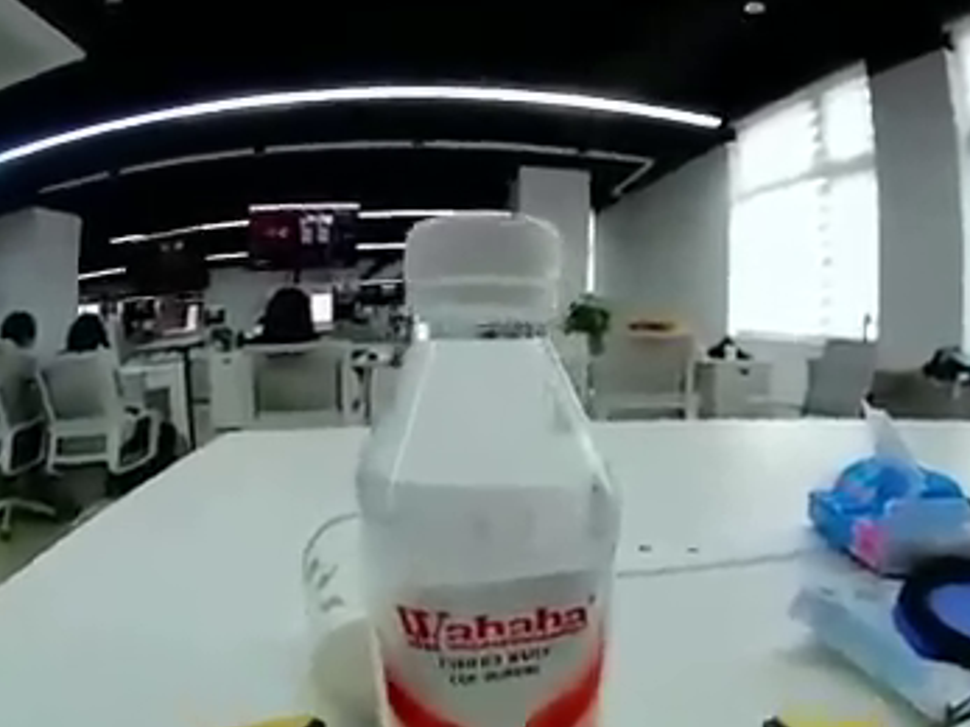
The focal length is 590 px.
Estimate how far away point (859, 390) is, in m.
2.592
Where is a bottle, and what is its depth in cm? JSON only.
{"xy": [487, 485], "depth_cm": 10.5}
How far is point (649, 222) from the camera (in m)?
5.811
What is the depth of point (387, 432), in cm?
11.0
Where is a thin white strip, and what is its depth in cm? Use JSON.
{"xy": [387, 90], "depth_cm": 352.9}
